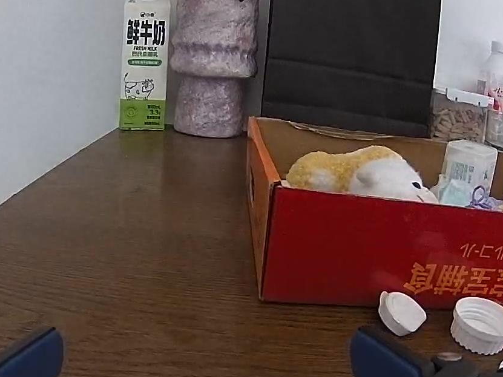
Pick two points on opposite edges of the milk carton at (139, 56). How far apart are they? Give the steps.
Physical span ≈ 6.9 cm
Edge pixels: (123, 56), (168, 58)
Span in pixels = √((168 - 123)² + (58 - 56)²) = 45 px
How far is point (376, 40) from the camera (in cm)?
58.6
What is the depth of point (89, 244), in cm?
31.6
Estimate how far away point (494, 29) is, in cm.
63.6
